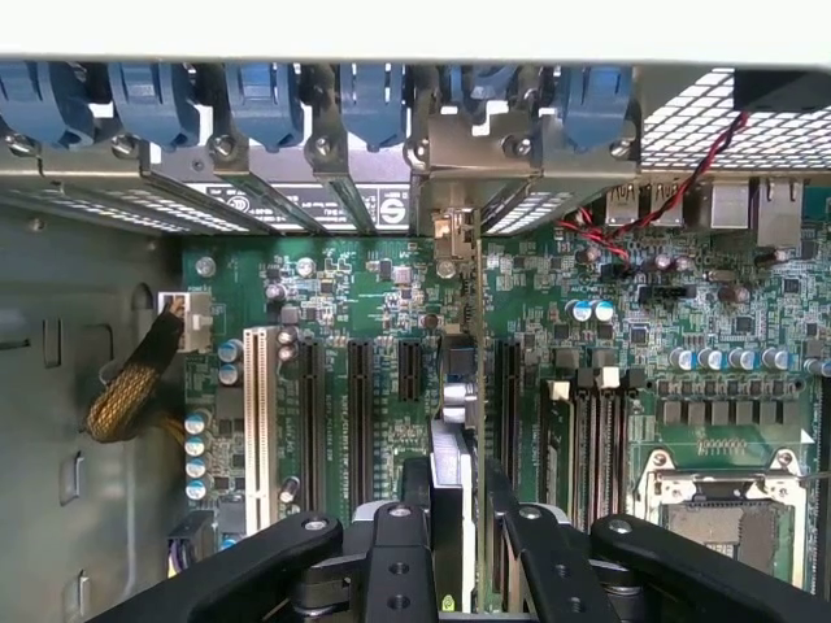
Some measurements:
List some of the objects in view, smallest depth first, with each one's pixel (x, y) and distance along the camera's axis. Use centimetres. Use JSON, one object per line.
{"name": "blue plastic latch", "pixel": [47, 103], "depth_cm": 9.0}
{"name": "blue plastic latch", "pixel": [153, 103], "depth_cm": 9.0}
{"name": "blue plastic latch", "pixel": [265, 107], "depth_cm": 9.1}
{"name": "blue plastic latch", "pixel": [594, 103], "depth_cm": 9.1}
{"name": "blue plastic latch", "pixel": [373, 108], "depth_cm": 9.2}
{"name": "cylindrical capacitor", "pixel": [275, 292], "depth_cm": 20.5}
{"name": "cylindrical capacitor", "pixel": [195, 422], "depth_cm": 20.8}
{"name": "cylindrical capacitor", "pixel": [603, 310], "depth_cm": 20.9}
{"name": "cylindrical capacitor", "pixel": [740, 358], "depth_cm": 20.9}
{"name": "black expansion slot", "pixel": [360, 352], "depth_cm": 20.9}
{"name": "cylindrical capacitor", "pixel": [769, 258], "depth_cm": 20.9}
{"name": "cylindrical capacitor", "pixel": [229, 374], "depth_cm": 21.0}
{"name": "cylindrical capacitor", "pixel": [681, 358], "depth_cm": 21.0}
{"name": "cylindrical capacitor", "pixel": [579, 310], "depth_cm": 21.0}
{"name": "cylindrical capacitor", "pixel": [230, 351], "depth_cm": 21.0}
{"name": "cylindrical capacitor", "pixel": [708, 358], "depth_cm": 21.0}
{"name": "cylindrical capacitor", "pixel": [774, 358], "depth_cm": 21.1}
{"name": "cylindrical capacitor", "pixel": [290, 487], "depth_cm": 21.4}
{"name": "black expansion slot", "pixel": [312, 422], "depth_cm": 21.4}
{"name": "cylindrical capacitor", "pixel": [814, 366], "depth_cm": 21.7}

